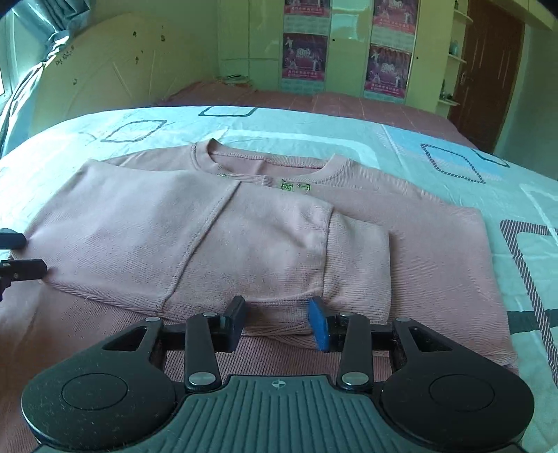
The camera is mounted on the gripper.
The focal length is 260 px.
| closer to viewer point (194, 256) vs point (484, 114) | point (194, 256) |
| closer: point (193, 183) or point (137, 55) | point (193, 183) |
| estimated depth of point (413, 93) (meters) | 1.837 |
| point (473, 292) distance from viewpoint (meters) | 0.168 |
| sensor-to-point (139, 79) distance (meters) | 1.040 |
| true distance point (473, 292) to point (484, 114) (meters) | 3.225 |
